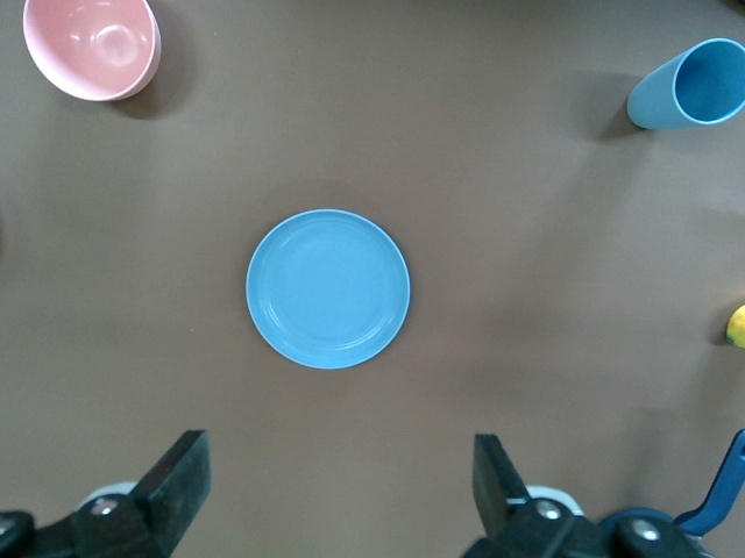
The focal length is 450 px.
Q: What vertical correction in the tool frame aligns the tool tip with the blue plate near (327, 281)?
A: Just 0.011 m up.
Q: Tell me which way, left or right, the TCP should go for the blue plate.
A: Hmm, left.
Q: How far is the blue plate beyond where the jaws currently end, along the gripper axis?
A: 0.409 m from the fingertips.
